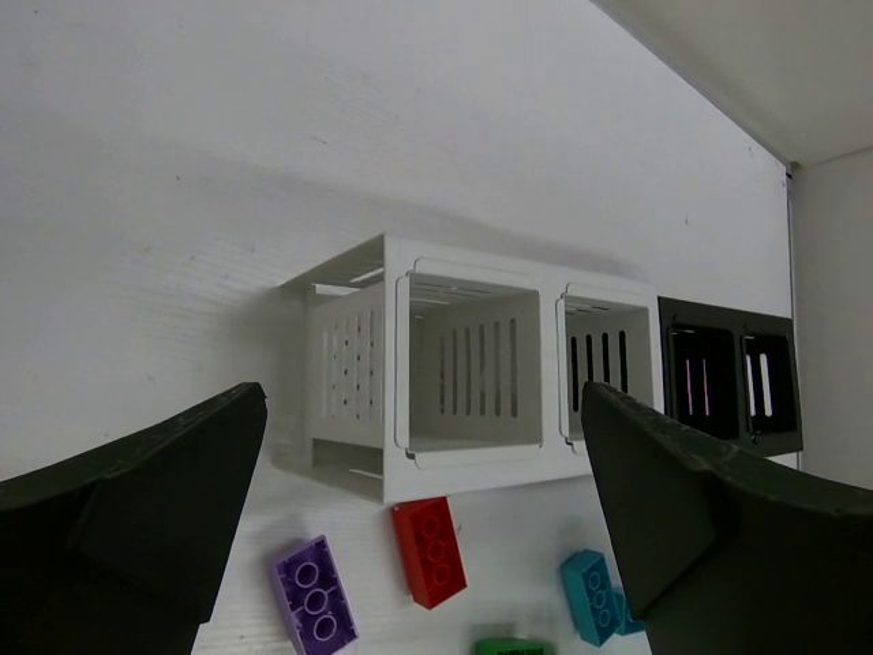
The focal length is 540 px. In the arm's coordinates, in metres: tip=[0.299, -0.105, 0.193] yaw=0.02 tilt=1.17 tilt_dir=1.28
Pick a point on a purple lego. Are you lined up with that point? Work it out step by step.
Purple lego: pixel (314, 606)
Spot straight below the gripper: (241, 414)
Gap right in the image: about 0.041 m
Gap up in the image: about -0.105 m
Image right, in the arm's axes = (cos(yaw), sin(yaw)) = (cos(0.02), sin(0.02)) = (1.000, 0.020)
Image up, in the arm's axes = (-sin(yaw), cos(yaw)) = (-0.020, 1.000)
Move = gap right * image right + gap up * image up = 0.041 * (1.000, 0.020) + (-0.105) * (-0.020, 1.000) = (0.043, -0.104) m
Goal = tip + move = (0.299, -0.105) + (0.043, -0.104) = (0.342, -0.209) m
Distance to move = sqrt(0.043^2 + (-0.104)^2) = 0.113 m
Lined up (within 0.02 m)? 0.113 >= 0.02, so no
